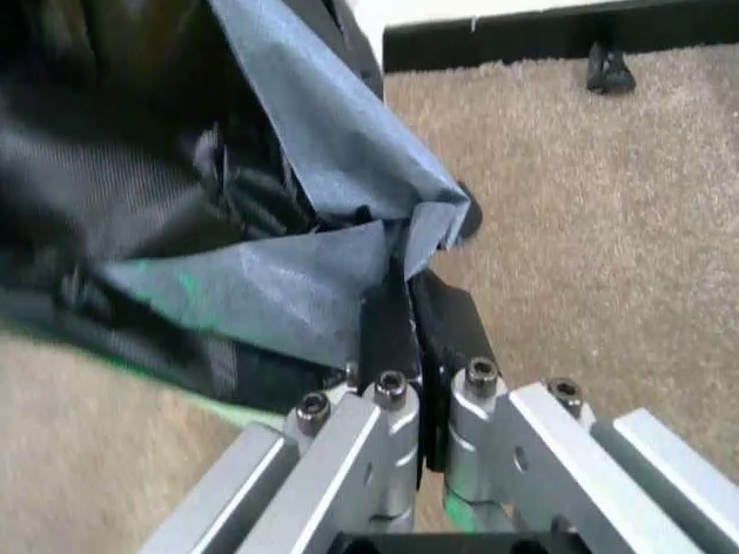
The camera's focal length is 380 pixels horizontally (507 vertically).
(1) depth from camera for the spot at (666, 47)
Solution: 18.3 inches
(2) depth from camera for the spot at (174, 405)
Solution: 15.6 inches
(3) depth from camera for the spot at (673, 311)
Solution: 13.5 inches
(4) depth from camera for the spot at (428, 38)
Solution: 19.6 inches
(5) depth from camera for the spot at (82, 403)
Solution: 16.5 inches
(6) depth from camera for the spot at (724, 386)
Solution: 12.3 inches
